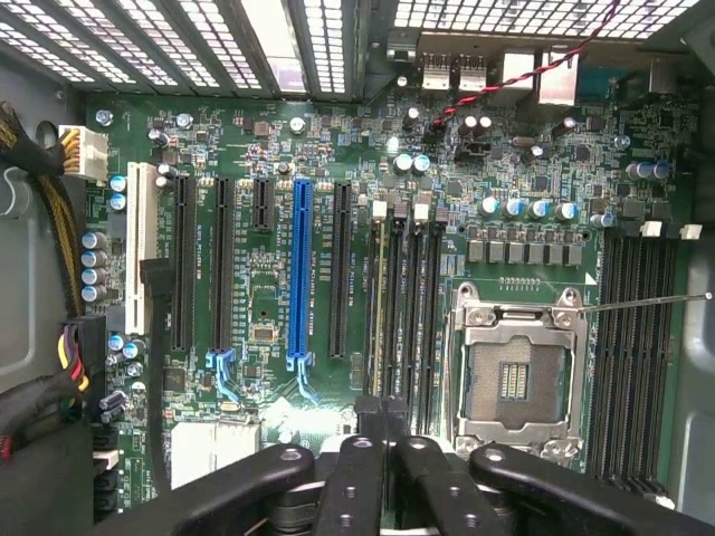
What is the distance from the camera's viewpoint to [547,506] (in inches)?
3.56

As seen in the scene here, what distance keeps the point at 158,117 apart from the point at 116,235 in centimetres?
6.5

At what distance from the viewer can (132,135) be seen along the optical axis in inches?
9.01

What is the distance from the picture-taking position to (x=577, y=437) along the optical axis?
23.8 centimetres

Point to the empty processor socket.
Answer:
[516,374]

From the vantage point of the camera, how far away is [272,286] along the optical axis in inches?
9.21

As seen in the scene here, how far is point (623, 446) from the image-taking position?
23.9cm

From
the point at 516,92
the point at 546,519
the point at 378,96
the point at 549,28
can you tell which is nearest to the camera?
the point at 546,519

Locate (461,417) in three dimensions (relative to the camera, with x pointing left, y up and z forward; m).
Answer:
(-0.057, -0.077, 0.235)

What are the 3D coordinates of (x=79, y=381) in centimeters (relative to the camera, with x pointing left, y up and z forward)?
(12.3, -4.8, 19.3)

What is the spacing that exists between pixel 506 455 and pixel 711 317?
7.77 inches

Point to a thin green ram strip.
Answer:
(381, 302)

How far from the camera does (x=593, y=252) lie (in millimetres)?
235

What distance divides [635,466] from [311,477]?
225 mm

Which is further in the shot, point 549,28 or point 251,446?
point 251,446

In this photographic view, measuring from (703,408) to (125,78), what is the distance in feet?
1.095

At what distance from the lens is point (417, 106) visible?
0.753ft

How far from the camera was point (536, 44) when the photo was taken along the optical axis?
19.7 cm

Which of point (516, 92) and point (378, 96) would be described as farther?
point (378, 96)
